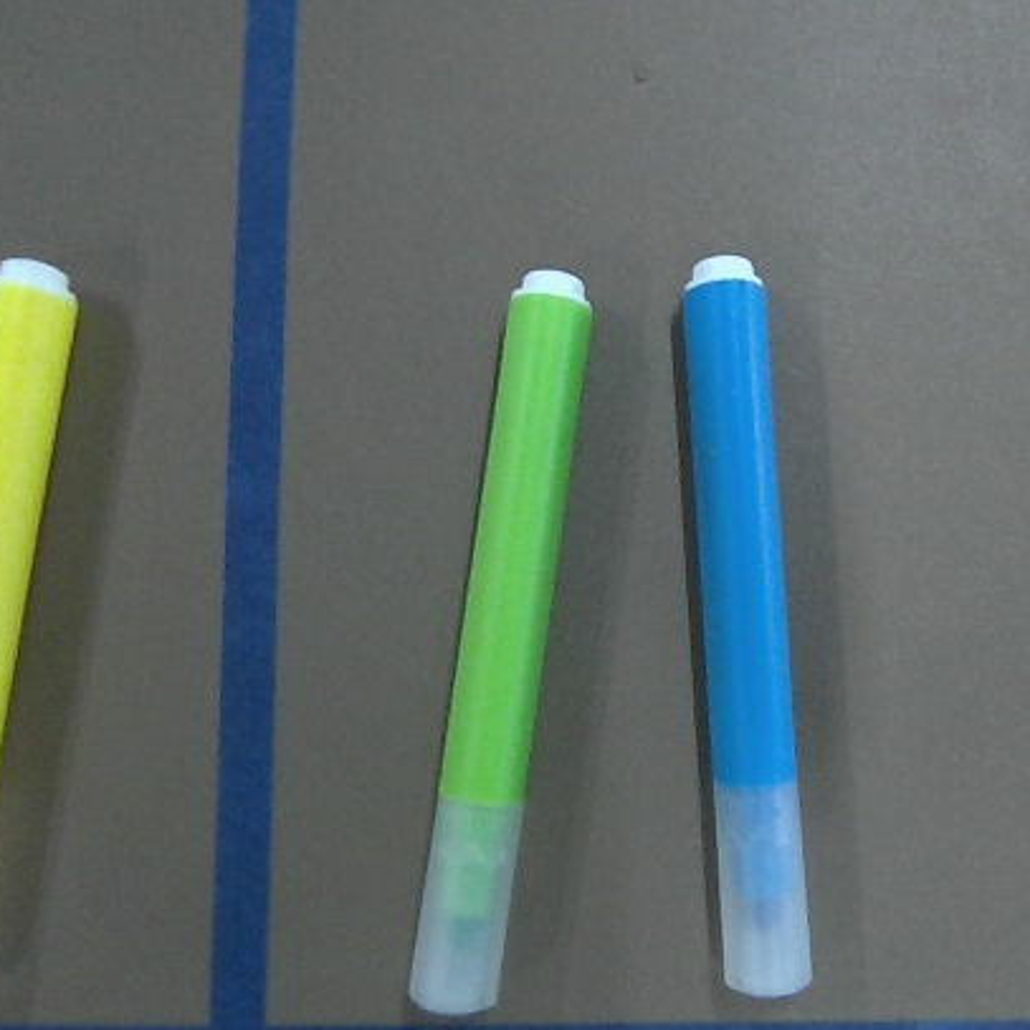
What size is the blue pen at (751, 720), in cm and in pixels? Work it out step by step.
True span: about 13.1 cm
Endpoints: (721, 256), (769, 996)
Span in pixels = sqrt((769 - 721)^2 + (996 - 256)^2) = 742 px
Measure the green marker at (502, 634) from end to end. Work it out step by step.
True span: about 13.1 cm
Endpoints: (450, 1014), (552, 272)
Span in pixels = sqrt((552 - 450)^2 + (1014 - 272)^2) = 749 px
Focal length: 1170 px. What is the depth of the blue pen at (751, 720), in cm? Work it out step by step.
Depth = focal length * true span / span in pixels = 1170 * 13.1 / 742 = 20.7 cm
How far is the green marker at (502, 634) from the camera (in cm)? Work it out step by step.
Depth = focal length * true span / span in pixels = 1170 * 13.1 / 749 = 20.5 cm
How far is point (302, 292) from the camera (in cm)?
22.5
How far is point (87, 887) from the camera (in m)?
0.21
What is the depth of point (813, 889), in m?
0.21
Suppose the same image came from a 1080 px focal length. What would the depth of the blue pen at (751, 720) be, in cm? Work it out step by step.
Depth = focal length * true span / span in pixels = 1080 * 13.1 / 742 = 19.1 cm
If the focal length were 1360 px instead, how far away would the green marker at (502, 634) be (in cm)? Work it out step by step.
Depth = focal length * true span / span in pixels = 1360 * 13.1 / 749 = 23.8 cm
